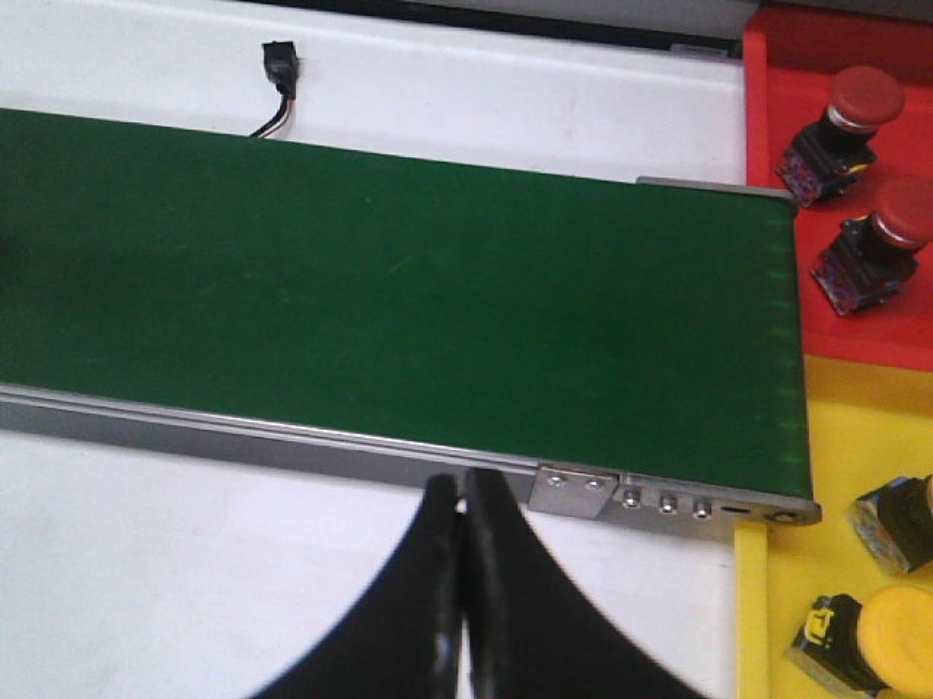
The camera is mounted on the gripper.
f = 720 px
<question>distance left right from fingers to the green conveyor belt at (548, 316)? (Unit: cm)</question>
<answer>right by 3.5 cm</answer>
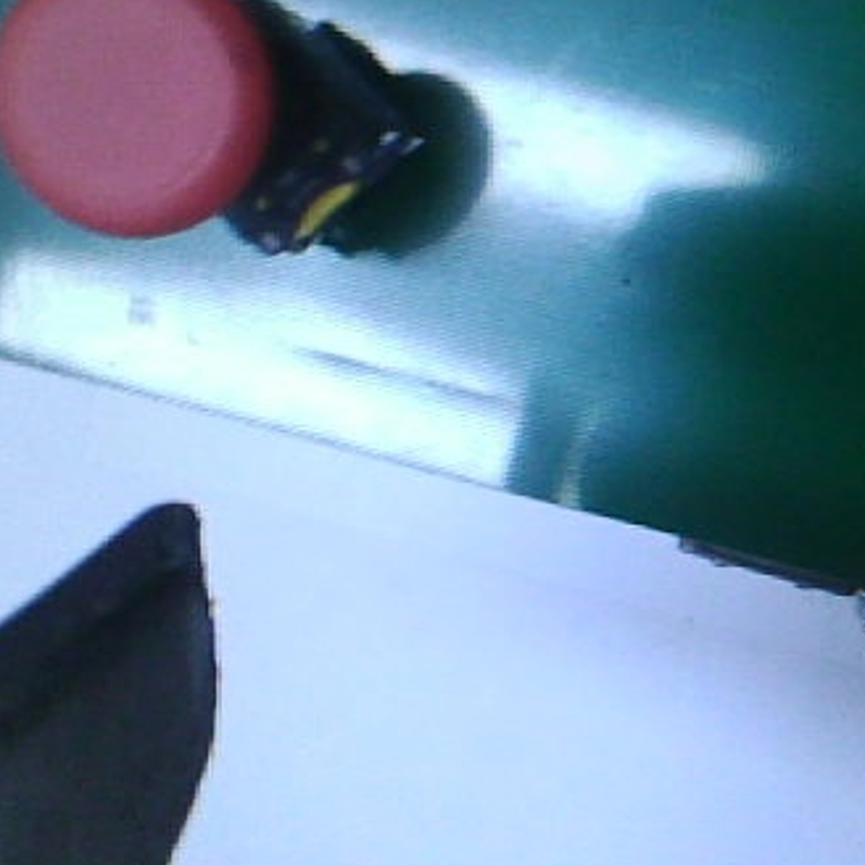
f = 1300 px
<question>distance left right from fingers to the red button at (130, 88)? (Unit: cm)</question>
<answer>left by 6.8 cm</answer>
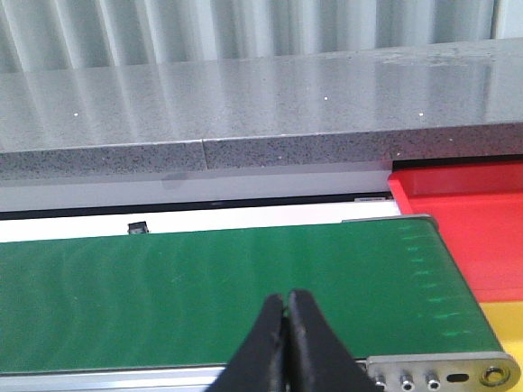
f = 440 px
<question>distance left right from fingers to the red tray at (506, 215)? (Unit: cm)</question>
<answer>right by 23.8 cm</answer>
